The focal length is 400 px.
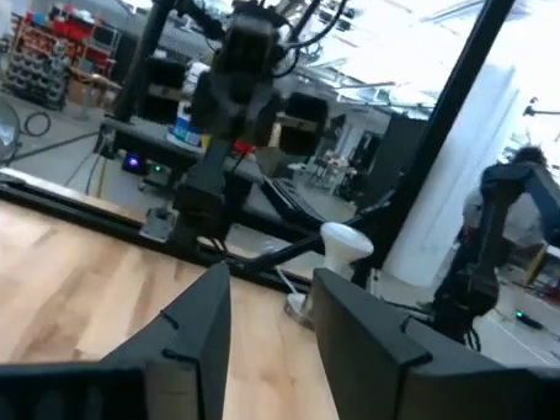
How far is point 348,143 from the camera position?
13.885 ft

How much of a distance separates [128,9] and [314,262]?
4.340 m

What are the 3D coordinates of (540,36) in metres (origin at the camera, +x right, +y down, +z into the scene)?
(2.281, -1.528, 3.742)

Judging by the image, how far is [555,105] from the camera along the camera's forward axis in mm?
4249

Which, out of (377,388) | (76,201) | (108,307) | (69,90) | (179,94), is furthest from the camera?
(69,90)

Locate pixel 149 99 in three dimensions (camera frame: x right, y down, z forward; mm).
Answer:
(-125, -106, 371)

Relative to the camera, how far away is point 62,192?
0.728 metres

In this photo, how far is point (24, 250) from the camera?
1.673ft

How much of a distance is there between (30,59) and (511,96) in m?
4.792

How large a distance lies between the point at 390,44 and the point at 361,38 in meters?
0.328

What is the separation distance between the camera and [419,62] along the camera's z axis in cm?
454.6

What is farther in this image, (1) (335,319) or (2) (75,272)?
(2) (75,272)

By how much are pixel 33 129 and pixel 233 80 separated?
4.233 m

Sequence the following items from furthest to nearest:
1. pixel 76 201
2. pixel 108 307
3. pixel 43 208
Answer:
pixel 76 201 > pixel 43 208 > pixel 108 307

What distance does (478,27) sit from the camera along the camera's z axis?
708 mm

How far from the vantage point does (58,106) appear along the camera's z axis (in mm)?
4272

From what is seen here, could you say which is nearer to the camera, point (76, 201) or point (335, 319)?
point (335, 319)

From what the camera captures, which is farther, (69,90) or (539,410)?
(69,90)

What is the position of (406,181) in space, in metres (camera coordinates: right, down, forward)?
(0.229, -0.052, 0.756)

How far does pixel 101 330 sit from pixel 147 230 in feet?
0.988

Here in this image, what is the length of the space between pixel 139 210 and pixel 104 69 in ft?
13.502

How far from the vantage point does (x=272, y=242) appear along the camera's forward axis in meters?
0.938

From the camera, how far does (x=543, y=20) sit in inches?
145.30
